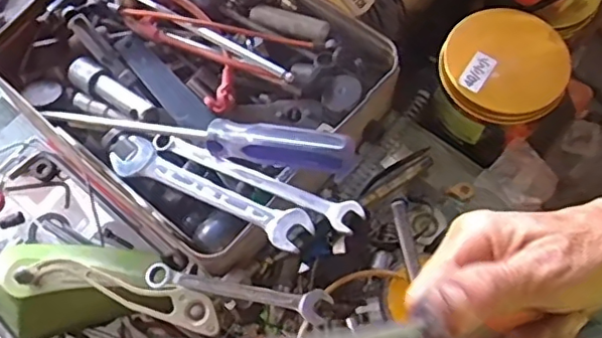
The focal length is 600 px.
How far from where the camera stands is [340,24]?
0.44 metres

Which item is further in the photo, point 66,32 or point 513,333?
point 66,32

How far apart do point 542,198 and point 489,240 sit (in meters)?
0.17

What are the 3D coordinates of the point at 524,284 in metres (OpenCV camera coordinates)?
(0.095, 0.049, 0.254)

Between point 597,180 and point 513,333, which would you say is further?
point 597,180

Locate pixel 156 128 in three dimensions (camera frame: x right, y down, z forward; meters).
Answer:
(-0.097, -0.027, 0.400)

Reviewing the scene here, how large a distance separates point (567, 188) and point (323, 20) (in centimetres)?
27.5

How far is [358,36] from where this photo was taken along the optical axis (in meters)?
0.44

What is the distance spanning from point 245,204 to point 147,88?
125 millimetres

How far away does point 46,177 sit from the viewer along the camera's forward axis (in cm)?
45.0

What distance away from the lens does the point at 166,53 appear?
44.9 cm

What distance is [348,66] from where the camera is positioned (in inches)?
16.89

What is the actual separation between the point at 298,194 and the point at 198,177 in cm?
6.9

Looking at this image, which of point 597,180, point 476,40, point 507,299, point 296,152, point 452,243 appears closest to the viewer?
point 507,299

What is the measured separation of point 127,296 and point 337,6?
24.4 cm

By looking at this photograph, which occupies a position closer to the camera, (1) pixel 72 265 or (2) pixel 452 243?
(2) pixel 452 243

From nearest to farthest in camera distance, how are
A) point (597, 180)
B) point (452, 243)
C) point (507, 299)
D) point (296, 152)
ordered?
point (507, 299)
point (452, 243)
point (296, 152)
point (597, 180)

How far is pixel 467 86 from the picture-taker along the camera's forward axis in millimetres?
398

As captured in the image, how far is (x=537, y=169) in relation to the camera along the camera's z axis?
42.6cm

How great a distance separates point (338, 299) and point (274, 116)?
13.3 centimetres

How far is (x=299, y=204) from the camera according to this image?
0.36 m

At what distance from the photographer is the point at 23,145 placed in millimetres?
459

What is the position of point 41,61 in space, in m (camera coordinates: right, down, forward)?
(-0.195, -0.081, 0.451)
